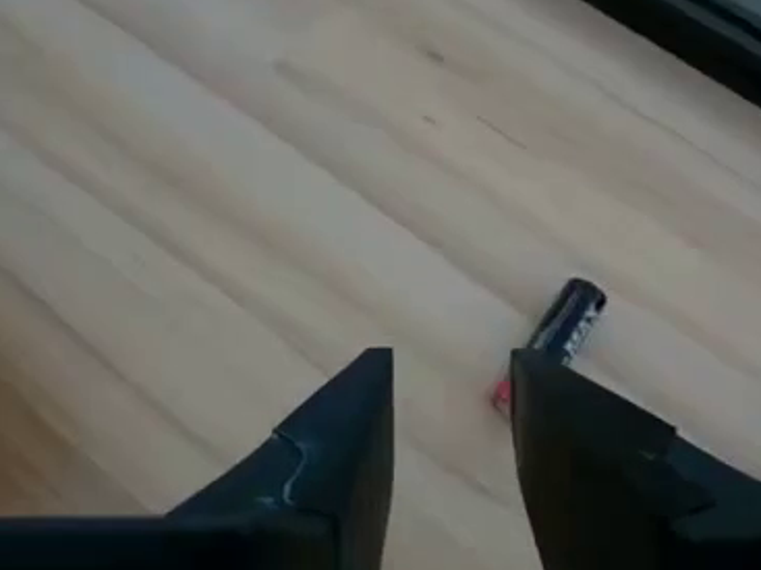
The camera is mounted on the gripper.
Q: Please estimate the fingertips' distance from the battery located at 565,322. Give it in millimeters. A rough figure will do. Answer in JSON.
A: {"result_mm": 108}
